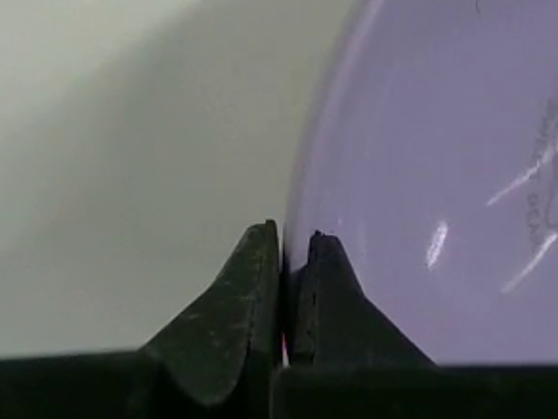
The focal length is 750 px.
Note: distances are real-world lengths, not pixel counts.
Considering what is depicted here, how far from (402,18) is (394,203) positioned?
41 millimetres

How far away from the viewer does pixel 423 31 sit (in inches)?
5.86

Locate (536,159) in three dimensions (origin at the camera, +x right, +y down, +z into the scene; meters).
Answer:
(0.064, -0.012, 0.181)

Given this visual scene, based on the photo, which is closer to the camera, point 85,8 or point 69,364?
point 69,364

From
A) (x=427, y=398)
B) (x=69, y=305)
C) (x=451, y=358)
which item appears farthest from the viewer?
(x=69, y=305)

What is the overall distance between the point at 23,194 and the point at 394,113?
7.65 inches

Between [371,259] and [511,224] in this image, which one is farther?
[511,224]

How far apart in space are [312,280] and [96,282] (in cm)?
21.7

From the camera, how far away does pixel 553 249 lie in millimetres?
193

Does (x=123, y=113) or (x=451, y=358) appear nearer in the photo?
(x=451, y=358)

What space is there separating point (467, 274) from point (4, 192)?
195 millimetres

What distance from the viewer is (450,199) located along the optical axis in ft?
0.561

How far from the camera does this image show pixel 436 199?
0.553 feet

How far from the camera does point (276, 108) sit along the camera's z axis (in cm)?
31.4

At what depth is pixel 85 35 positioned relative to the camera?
0.971ft

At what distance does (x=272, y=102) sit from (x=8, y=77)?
10.3 cm

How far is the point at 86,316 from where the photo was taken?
318 mm

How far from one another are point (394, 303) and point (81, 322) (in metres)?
0.185

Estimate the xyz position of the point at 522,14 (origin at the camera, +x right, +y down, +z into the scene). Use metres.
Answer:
(0.054, -0.044, 0.161)

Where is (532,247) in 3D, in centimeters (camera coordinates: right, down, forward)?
(6.6, 1.0, 19.0)

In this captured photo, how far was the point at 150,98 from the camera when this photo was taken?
0.305 metres

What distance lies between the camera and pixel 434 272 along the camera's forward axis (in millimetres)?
175

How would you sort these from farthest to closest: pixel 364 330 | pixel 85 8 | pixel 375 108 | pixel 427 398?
pixel 85 8 → pixel 375 108 → pixel 364 330 → pixel 427 398
